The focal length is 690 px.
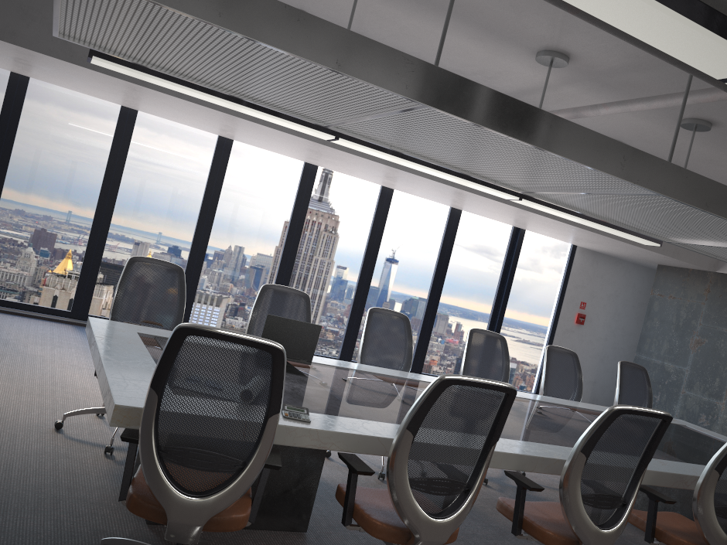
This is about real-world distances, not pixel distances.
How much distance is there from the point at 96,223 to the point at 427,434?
20.3ft

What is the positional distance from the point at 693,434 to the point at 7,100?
24.8ft

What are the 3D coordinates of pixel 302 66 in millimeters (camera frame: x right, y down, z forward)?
(-287, -961, 3201)

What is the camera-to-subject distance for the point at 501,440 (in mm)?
3668

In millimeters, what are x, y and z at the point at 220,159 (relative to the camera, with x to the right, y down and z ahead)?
(-1755, -1382, 8403)

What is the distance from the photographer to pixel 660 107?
4.97 m

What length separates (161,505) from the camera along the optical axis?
244cm

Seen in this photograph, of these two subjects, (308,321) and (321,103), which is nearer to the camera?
(321,103)

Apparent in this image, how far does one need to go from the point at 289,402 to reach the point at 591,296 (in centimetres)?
868

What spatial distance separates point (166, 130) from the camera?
8.12m

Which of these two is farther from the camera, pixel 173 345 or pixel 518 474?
pixel 518 474

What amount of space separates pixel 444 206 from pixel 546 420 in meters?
5.50

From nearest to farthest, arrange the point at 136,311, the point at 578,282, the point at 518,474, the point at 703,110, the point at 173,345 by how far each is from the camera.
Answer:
the point at 173,345, the point at 518,474, the point at 136,311, the point at 703,110, the point at 578,282

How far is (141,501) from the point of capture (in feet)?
8.29

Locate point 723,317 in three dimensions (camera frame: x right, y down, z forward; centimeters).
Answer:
(486, 61, 922)

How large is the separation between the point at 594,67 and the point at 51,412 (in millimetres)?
4628

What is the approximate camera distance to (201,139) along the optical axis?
830cm

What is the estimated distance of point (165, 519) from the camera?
2.53 m

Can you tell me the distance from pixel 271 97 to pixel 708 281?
777cm

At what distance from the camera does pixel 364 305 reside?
946 centimetres

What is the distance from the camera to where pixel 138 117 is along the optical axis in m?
7.98

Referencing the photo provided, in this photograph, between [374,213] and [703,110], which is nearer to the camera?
[703,110]

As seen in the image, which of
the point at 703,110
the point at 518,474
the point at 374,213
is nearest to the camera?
the point at 518,474
